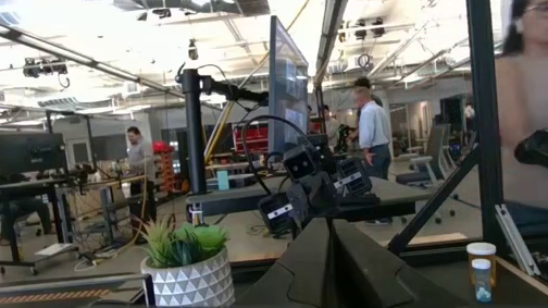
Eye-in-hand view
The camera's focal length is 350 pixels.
point 60,79 or point 522,275 farther away:
point 60,79
range delta point 85,71 minus point 547,288:
4.0 meters
point 455,66 depth estimate:
4.0 meters
est. distance point 226,31 to point 522,275:
4.3 meters
point 226,31 camera depth:
4.4 meters
est. distance point 60,79 to point 85,71:
0.3 meters
